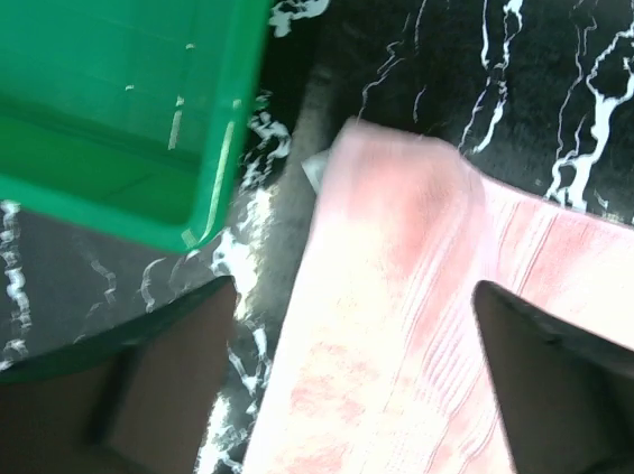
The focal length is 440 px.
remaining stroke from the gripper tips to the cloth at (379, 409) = 1 centimeter
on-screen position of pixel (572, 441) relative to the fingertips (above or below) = below
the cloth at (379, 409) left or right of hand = right
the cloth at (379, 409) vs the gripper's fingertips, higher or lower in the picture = lower
